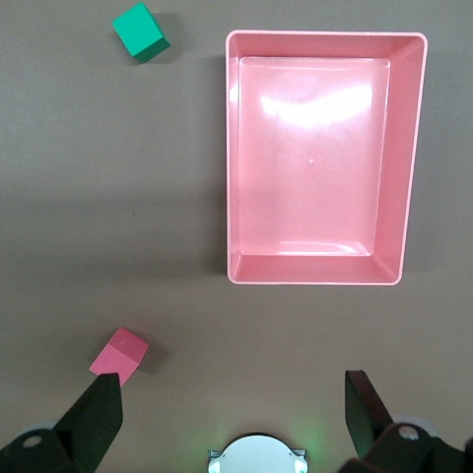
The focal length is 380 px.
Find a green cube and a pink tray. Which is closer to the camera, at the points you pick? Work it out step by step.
Green cube: at (143, 38), depth ≈ 49.6 cm
Pink tray: at (325, 103), depth ≈ 56.1 cm
Depths: 49.6 < 56.1
Answer: green cube
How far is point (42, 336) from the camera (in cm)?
66.2
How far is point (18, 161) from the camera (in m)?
0.583
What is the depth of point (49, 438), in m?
0.106
